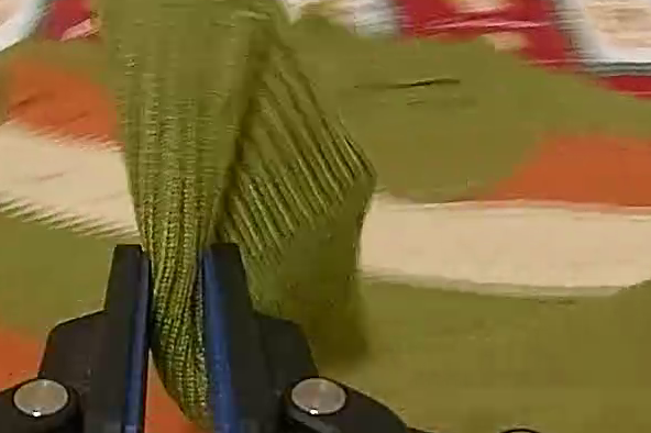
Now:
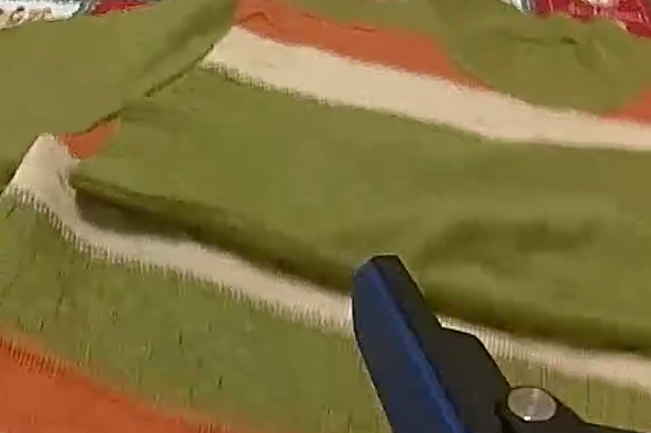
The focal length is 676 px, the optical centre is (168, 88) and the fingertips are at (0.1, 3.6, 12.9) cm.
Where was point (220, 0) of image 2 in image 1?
out of view
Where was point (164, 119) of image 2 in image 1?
out of view
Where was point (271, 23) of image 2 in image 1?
[47, 111]
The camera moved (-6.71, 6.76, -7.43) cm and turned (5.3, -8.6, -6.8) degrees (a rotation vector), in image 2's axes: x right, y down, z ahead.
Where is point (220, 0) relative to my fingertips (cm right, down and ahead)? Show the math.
Same point in image 1: out of view, so can't triangulate
Depth ≈ 37.9 cm
Right of the camera = (x - centre x) · depth / focal length = (220 - 168) · 37.9 / 676 = 2.9 cm
Down from the camera = (y - centre y) · depth / focal length = (0 - 88) · 37.9 / 676 = -4.9 cm
Offset = (right, down, depth) - fingertips = (2.9, -4.9, 37.9) - (0.1, 3.6, 12.9) = (2.8, -8.5, 25.0) cm
Between the fingers? no
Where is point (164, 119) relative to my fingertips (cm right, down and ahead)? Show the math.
Same point in image 1: out of view, so can't triangulate
Depth ≈ 29.1 cm
Right of the camera = (x - centre x) · depth / focal length = (164 - 168) · 29.1 / 676 = -0.2 cm
Down from the camera = (y - centre y) · depth / focal length = (119 - 88) · 29.1 / 676 = 1.3 cm
Offset = (right, down, depth) - fingertips = (-0.2, 1.3, 29.1) - (0.1, 3.6, 12.9) = (-0.3, -2.3, 16.2) cm
Between the fingers? no
